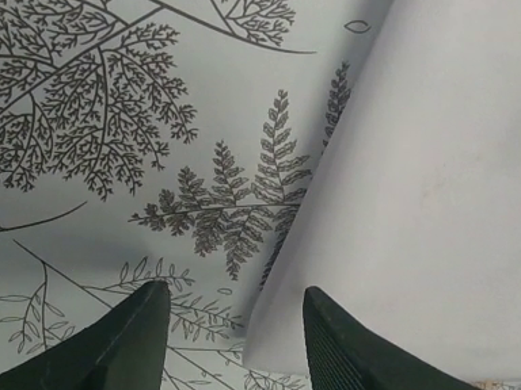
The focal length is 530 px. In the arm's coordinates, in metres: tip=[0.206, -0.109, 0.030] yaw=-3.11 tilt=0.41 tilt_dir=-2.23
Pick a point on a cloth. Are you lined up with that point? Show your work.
Cloth: pixel (489, 215)
Spot straight below the gripper: (216, 259)
Error right in the picture ~ 0.087 m
Error up in the picture ~ 0.008 m
Picture right, in the arm's axes = (cos(yaw), sin(yaw)) = (cos(-3.11), sin(-3.11)) = (-1.000, -0.032)
Picture up, in the arm's axes = (-sin(yaw), cos(yaw)) = (0.032, -1.000)
Move = error right * picture right + error up * picture up = 0.087 * (-1.000, -0.032) + 0.008 * (0.032, -1.000) = (-0.087, -0.011) m
Goal = tip + move = (0.206, -0.109) + (-0.087, -0.011) = (0.119, -0.120) m
Length of the move = sqrt((-0.087)**2 + (-0.011)**2) = 0.088 m
Lined up (within 0.02 m)? 0.088 >= 0.02, so no
